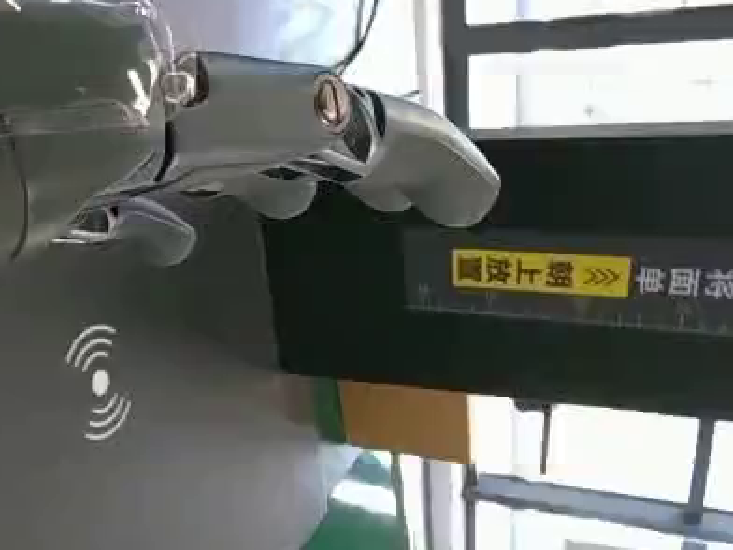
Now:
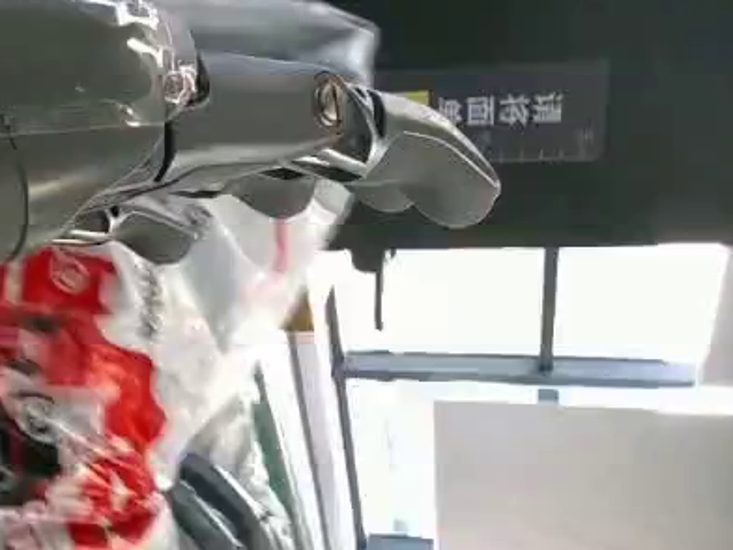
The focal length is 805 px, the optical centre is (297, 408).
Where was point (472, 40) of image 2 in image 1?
[683, 215]
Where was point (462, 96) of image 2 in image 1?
[666, 266]
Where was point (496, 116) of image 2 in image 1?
[700, 289]
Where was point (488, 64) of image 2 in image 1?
[698, 239]
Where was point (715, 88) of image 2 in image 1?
out of view
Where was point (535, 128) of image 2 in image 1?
out of view
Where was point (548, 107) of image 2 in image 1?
out of view
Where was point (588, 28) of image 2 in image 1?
out of view
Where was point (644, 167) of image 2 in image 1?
out of view
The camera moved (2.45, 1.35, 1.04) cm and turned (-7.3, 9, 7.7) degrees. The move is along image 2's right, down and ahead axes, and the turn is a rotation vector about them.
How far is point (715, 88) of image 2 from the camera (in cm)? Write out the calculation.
In image 1: out of view, so can't triangulate
Estimated depth ≈ 36.8 cm
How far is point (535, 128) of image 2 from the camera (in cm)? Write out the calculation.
In image 1: out of view, so can't triangulate
Estimated depth ≈ 40.0 cm
